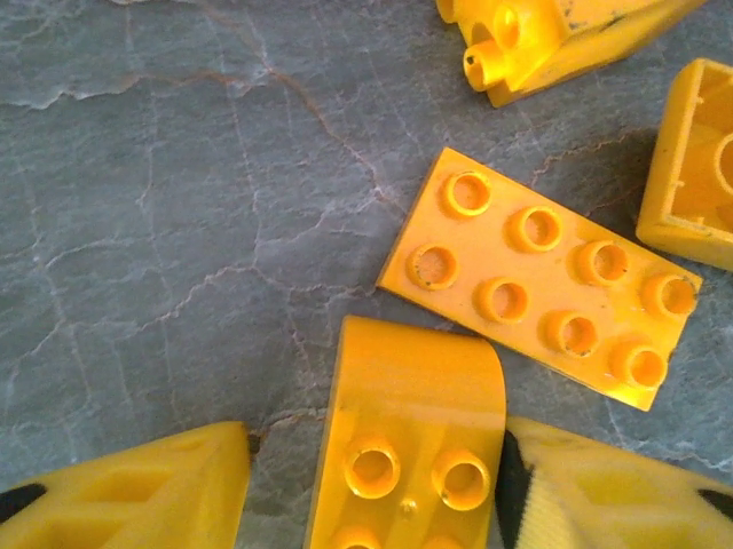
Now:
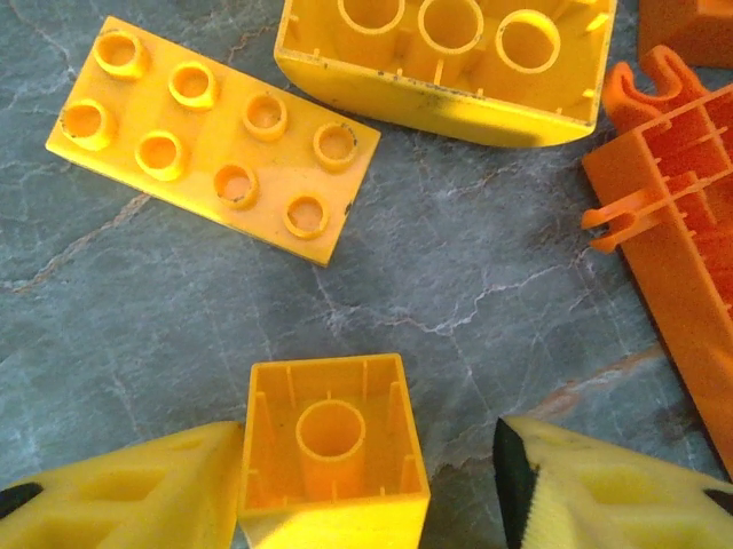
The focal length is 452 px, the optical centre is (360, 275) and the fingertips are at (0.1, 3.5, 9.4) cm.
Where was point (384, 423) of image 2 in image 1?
out of view
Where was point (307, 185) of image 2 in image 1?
[635, 331]
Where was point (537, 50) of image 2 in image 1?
out of view
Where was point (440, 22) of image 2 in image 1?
out of view
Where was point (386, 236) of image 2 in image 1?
[676, 370]
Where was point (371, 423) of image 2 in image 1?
out of view
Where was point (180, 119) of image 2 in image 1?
[517, 260]
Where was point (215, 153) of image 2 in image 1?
[551, 297]
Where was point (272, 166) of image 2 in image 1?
[603, 311]
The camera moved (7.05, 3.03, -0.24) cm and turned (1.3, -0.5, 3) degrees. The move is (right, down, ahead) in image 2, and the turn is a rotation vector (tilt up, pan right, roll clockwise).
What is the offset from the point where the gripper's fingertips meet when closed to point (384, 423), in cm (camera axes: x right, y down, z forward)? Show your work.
Match in image 1: out of view, so can't triangulate
Estimated depth ≈ 9.6 cm
Right of the camera = (x − centre x) × depth ÷ focal length = (384 − 360) × 9.6 ÷ 452 = 0.5 cm
Down from the camera = (y − centre y) × depth ÷ focal length = (423 − 275) × 9.6 ÷ 452 = 3.1 cm
Offset = (right, down, depth) − fingertips = (0.5, 3.1, 9.6) − (0.1, 3.5, 9.4) = (0.4, -0.4, 0.2) cm
Is that point where the fingertips would close? yes
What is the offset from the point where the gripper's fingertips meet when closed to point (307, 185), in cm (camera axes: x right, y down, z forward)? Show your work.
Match in image 1: (635, 331)
Lens distortion: small
Without the rotation = (635, 331) rotated by (-1.3, 0.5, -3) degrees = (644, 327)
Shift in x = 644 − 307 = 337 px
Pixels from centre = 644 − 360 = 284 px
Depth = (focal length × move right − pixels from centre × move ahead) ÷ shift = (452 × 7.05 − 284 × (-0.24)) ÷ 337 = (3186.6 − (-68.16)) ÷ 337 = 3254.76 ÷ 337 = 9.7 cm
Right of the camera = (x − centre x) × depth ÷ focal length = (307 − 360) × 9.7 ÷ 452 = -1.1 cm
Down from the camera = (y − centre y) × depth ÷ focal length = (185 − 275) × 9.7 ÷ 452 = -1.9 cm
Offset = (right, down, depth) − fingertips = (-1.1, -1.9, 9.7) − (0.1, 3.5, 9.4) = (-1.2, -5.4, 0.3) cm
Is that point where the fingertips would close? no
